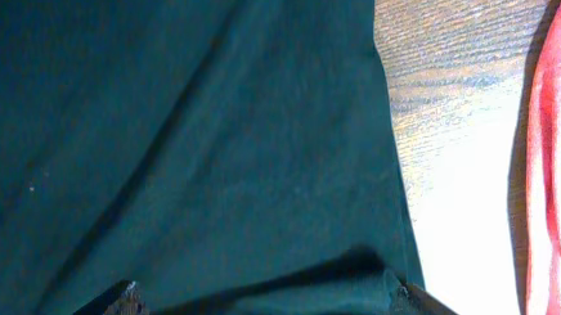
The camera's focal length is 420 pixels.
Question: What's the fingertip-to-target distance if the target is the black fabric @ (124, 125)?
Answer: 241 millimeters

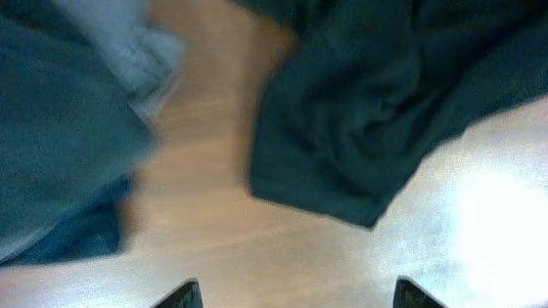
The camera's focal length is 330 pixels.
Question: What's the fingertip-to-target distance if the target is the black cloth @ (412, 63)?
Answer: 241 millimeters

